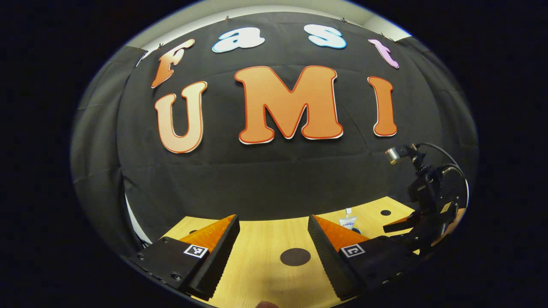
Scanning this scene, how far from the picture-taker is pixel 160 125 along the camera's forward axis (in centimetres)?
45.6

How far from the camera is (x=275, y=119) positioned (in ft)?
1.509

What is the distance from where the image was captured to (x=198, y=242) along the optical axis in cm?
7.5

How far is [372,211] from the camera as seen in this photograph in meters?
0.512

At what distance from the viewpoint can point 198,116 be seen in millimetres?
456

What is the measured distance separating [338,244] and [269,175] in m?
0.442

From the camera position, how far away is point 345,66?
1.357ft

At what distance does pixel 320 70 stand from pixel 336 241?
0.580 metres

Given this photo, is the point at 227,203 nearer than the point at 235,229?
No

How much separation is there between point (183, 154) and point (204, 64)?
1.478 feet

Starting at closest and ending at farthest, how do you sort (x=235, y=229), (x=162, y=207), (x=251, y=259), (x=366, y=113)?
1. (x=235, y=229)
2. (x=251, y=259)
3. (x=366, y=113)
4. (x=162, y=207)

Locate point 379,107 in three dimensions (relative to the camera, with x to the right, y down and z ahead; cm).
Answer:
(48.9, -25.4, 44.6)

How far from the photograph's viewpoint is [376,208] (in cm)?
52.1

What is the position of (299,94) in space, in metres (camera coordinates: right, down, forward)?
(0.096, -0.252, 0.440)

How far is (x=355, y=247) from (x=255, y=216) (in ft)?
1.871

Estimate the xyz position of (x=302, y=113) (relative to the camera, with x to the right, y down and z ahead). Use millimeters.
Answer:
(105, -173, 457)

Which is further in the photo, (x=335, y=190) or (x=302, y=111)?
(x=335, y=190)

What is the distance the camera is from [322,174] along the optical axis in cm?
52.2

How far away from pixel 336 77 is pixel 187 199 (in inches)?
35.69

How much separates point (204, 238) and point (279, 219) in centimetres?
56.3

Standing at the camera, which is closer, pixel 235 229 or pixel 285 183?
pixel 235 229

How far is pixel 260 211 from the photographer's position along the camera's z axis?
558 millimetres

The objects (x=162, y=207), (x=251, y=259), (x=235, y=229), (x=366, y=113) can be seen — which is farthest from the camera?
(x=162, y=207)
